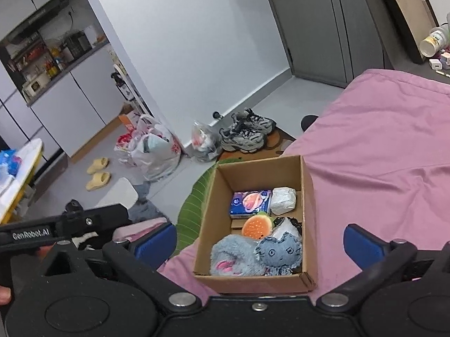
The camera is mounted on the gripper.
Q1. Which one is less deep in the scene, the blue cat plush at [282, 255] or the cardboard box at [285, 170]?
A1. the blue cat plush

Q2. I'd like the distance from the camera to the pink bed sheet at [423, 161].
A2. 42.0 centimetres

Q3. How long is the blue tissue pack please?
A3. 7.3 centimetres

